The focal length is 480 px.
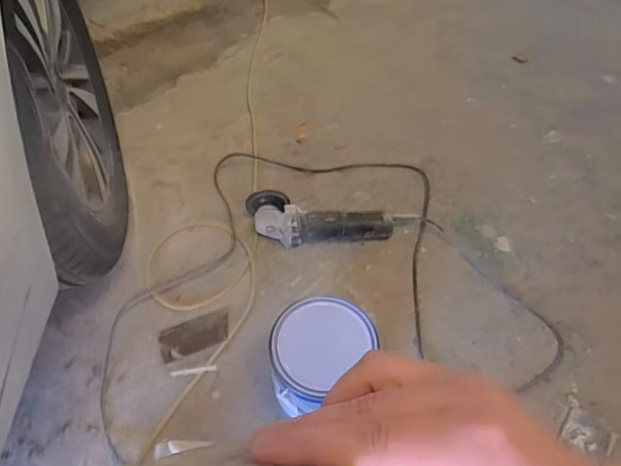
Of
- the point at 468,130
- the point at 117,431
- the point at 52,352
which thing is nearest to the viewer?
the point at 117,431

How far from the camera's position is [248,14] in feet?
5.249

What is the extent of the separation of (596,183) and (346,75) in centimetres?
70.5

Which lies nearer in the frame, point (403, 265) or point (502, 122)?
point (403, 265)

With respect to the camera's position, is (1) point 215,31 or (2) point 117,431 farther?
(1) point 215,31

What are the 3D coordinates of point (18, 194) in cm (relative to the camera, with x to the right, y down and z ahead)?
(-27.7, -3.6, 45.3)

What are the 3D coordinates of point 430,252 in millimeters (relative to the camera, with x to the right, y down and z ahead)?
(243, 40, 973)

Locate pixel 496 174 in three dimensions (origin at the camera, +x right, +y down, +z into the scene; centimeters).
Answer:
(43.2, -13.6, 111.0)

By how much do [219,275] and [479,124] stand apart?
29.93 inches

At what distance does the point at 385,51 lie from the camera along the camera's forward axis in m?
1.440

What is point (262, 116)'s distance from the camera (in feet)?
4.081

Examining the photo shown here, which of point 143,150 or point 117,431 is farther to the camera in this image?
point 143,150

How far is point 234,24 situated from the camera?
5.111ft

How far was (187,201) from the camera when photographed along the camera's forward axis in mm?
1059

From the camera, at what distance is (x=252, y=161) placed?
113.1 cm

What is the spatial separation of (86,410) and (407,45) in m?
1.265

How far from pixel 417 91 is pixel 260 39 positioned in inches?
21.26

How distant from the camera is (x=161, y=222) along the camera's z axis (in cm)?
101.6

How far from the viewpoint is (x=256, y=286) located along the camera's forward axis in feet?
2.999

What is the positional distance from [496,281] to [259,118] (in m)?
0.698

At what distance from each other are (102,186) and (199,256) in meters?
0.223

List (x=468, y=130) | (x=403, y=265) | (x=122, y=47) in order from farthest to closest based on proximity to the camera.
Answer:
(x=122, y=47)
(x=468, y=130)
(x=403, y=265)

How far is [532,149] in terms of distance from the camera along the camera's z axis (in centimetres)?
116.1
